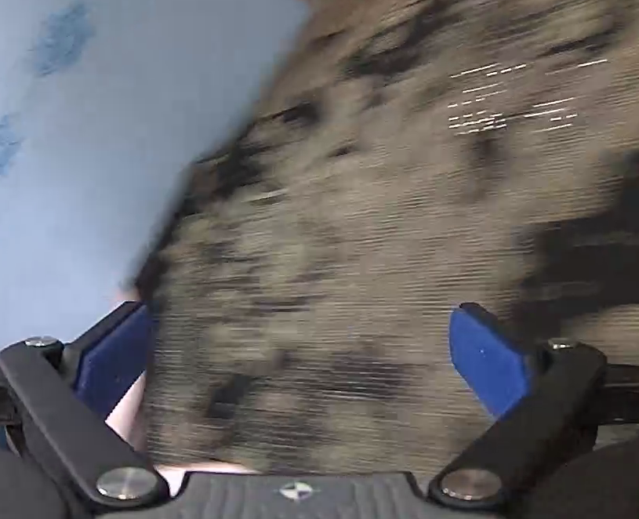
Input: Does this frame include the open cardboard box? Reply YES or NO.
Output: NO
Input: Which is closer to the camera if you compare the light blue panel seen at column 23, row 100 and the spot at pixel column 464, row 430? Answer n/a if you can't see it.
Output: The spot at pixel column 464, row 430
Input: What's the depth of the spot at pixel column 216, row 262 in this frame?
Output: ~355 mm
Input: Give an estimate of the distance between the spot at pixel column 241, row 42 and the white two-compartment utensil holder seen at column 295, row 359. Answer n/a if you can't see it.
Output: n/a
